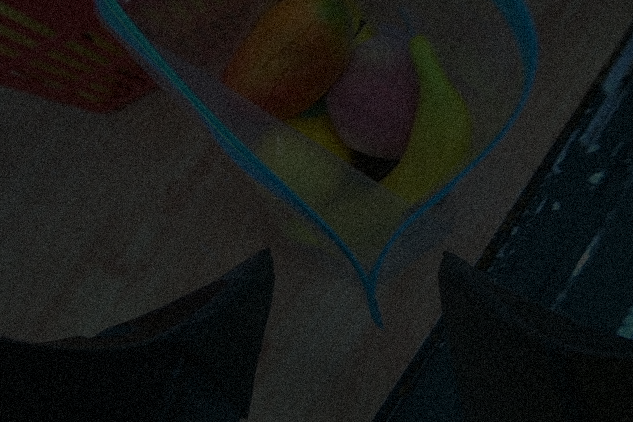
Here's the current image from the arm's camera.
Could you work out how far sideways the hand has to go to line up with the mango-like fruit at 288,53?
3.8 centimetres to the left
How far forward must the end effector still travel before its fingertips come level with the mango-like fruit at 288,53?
approximately 11.7 centimetres
